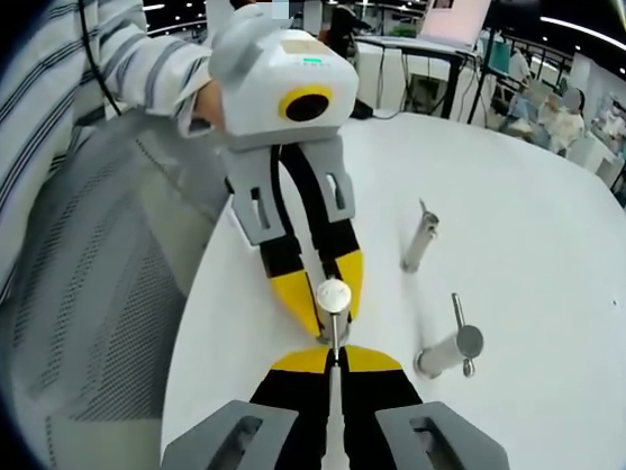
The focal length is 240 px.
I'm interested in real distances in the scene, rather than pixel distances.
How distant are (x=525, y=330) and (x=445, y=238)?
0.133 m

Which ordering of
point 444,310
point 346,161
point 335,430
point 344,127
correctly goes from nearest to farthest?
point 335,430 → point 444,310 → point 346,161 → point 344,127

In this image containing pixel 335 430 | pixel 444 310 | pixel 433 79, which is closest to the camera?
pixel 335 430

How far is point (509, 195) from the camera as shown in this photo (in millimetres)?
270

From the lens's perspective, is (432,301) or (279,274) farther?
(432,301)

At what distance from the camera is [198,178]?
0.890 feet

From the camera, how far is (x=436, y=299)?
182 mm

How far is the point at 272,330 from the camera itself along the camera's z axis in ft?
0.578

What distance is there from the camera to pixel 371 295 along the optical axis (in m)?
0.191

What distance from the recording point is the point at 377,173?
300mm

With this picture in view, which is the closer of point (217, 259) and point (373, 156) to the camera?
point (217, 259)

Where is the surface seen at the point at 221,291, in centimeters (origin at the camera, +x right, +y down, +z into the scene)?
(-8.3, 5.0, 20.1)

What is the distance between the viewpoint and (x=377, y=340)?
0.165 meters

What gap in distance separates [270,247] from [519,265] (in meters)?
0.264

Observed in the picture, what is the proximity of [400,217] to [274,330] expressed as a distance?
17.2cm

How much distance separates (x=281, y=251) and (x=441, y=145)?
0.368 metres

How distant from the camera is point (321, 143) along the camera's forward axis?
0.152m

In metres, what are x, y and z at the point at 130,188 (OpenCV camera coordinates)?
(-0.183, -0.047, 0.183)

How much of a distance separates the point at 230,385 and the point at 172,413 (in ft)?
0.210

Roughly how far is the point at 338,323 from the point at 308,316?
0.022m

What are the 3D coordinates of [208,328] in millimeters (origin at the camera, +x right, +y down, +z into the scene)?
(-90, 78, 177)

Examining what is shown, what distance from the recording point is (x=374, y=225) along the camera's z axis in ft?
0.792

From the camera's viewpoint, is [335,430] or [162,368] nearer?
[335,430]
